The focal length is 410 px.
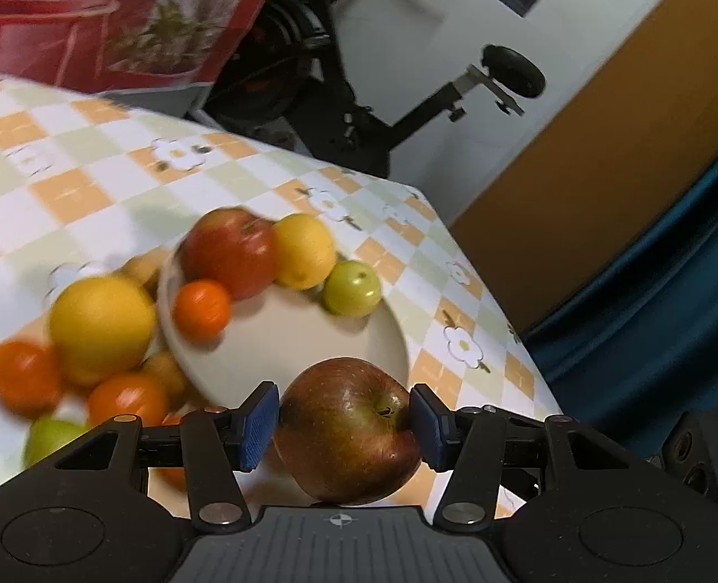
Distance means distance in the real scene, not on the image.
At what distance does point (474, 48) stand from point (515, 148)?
377 millimetres

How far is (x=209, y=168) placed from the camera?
379mm

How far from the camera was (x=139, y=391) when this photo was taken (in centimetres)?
17.5

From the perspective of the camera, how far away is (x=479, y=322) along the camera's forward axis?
0.489 metres

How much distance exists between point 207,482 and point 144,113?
436 millimetres

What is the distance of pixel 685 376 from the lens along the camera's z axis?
0.514 metres

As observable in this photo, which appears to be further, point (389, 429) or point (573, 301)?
point (573, 301)

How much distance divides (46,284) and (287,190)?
28.2 cm

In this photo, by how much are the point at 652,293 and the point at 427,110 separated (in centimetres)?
77.5

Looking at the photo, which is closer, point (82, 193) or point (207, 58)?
point (82, 193)

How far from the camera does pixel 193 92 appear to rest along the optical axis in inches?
44.04

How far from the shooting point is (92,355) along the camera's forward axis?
0.165 meters

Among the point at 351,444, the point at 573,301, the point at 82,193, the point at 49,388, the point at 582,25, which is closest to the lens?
the point at 351,444

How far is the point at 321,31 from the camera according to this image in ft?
3.557

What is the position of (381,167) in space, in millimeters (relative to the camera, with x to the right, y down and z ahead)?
(73, -389, 1252)

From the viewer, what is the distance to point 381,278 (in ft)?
1.406

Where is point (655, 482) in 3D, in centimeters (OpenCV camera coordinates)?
(5.8, 3.7, 5.8)

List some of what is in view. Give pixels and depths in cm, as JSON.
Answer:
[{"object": "big dark red apple", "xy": [348, 430], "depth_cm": 13.3}, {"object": "exercise bike", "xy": [346, 90], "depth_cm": 101.2}, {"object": "large yellow citrus", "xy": [100, 328], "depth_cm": 16.8}, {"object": "desk", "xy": [75, 187], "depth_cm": 26.1}, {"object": "small green fruit", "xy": [353, 287], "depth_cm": 32.2}, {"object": "yellow fruit", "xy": [304, 250], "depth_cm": 29.9}]
